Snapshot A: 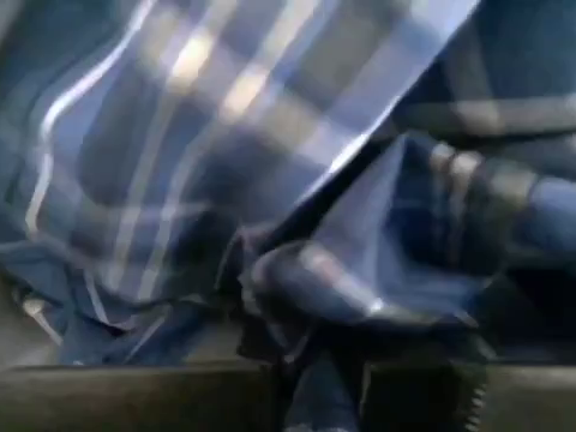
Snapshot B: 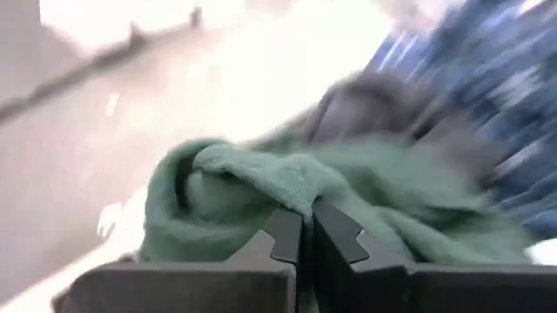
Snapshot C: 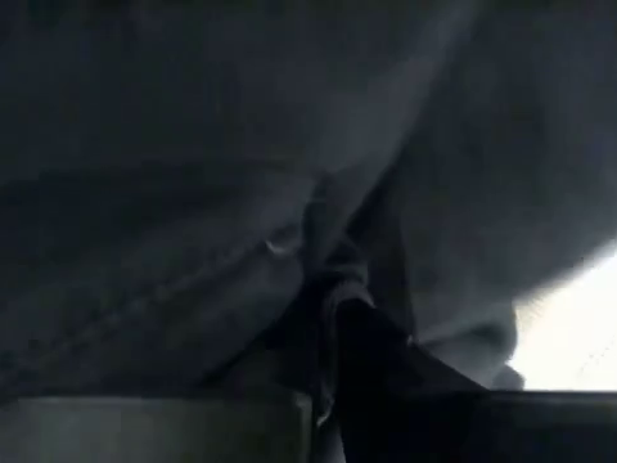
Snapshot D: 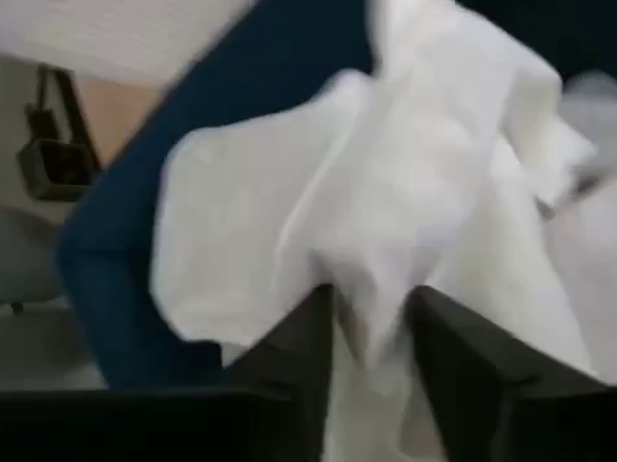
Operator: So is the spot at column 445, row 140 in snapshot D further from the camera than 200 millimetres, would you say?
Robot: nope
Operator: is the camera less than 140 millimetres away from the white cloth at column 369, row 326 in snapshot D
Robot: yep
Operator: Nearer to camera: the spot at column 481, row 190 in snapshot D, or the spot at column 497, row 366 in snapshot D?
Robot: the spot at column 497, row 366 in snapshot D
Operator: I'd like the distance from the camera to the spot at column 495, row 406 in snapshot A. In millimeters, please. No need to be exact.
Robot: 38 millimetres
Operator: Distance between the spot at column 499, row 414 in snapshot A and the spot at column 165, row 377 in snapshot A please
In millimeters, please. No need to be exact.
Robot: 32 millimetres
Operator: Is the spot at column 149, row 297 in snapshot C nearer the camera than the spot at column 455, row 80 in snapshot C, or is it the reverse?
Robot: the spot at column 149, row 297 in snapshot C
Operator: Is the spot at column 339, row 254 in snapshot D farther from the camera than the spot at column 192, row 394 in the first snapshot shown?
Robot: yep
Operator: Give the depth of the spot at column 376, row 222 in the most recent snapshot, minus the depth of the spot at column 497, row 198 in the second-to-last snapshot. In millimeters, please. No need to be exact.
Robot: -58 millimetres
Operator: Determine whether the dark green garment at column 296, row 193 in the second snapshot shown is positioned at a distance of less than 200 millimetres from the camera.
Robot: yep
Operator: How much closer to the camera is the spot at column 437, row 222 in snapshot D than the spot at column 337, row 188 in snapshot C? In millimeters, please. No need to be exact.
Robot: 33 millimetres
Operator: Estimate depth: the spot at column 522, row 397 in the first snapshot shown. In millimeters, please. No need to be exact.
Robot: 38 millimetres
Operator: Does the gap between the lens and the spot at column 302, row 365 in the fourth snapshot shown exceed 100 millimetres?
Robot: nope
